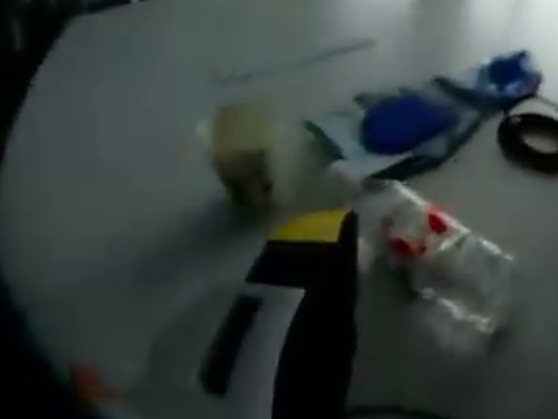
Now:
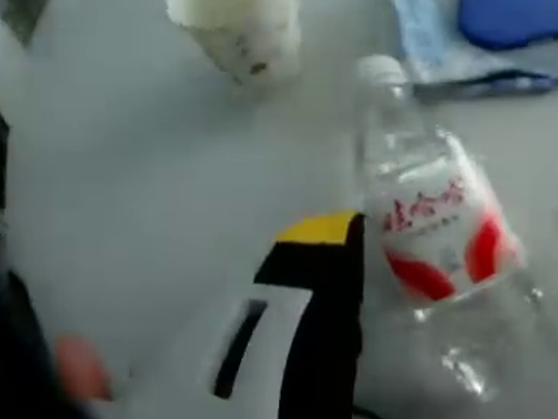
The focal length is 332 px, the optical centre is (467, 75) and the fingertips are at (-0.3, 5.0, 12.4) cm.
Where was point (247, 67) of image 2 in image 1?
[259, 187]
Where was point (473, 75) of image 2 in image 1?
[389, 166]
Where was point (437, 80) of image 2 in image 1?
[370, 174]
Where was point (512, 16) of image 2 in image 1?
[403, 128]
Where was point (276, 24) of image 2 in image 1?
[275, 156]
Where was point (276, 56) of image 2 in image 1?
[276, 179]
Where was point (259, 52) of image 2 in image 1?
[268, 175]
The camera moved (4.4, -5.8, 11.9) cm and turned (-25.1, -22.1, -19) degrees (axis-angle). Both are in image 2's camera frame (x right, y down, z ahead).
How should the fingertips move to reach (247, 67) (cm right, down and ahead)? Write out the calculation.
Match in image 1: (259, 187)
Lens distortion: too large to triangulate
Depth by eye ≈ 14.2 cm
Right of the camera ≈ -11.2 cm
Down from the camera ≈ -0.4 cm
From the fingertips = (right, down, depth) - fingertips = (-11.2, -0.4, 14.2) - (-0.3, 5.0, 12.4) = (-10.9, -5.4, 1.8) cm
Between the fingers? no
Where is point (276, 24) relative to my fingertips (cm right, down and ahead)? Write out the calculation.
Match in image 1: (275, 156)
Lens distortion: too large to triangulate
Depth by eye ≈ 14.0 cm
Right of the camera ≈ -9.2 cm
Down from the camera ≈ -2.5 cm
From the fingertips = (right, down, depth) - fingertips = (-9.2, -2.5, 14.0) - (-0.3, 5.0, 12.4) = (-8.9, -7.5, 1.6) cm
Between the fingers? no
